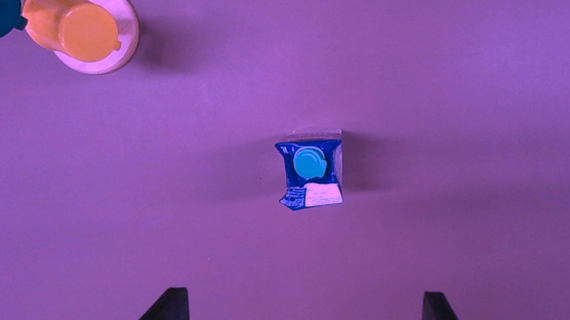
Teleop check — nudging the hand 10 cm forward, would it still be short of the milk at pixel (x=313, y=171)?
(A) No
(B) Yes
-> (B) Yes
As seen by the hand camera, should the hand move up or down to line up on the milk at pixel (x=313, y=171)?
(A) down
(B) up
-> (B) up
